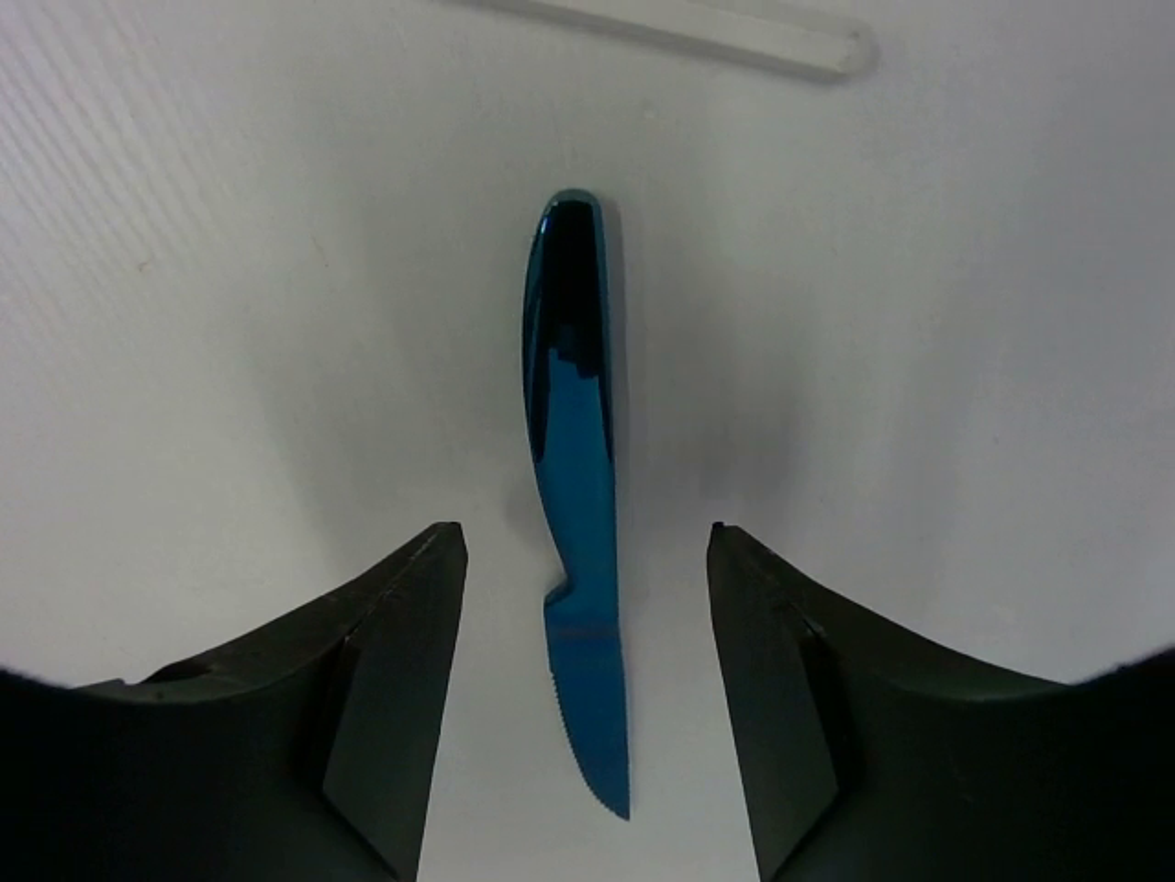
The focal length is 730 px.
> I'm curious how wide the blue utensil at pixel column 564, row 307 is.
About 15 mm, judging by the image.
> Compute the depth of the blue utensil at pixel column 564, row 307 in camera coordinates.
Somewhere near 127 mm.
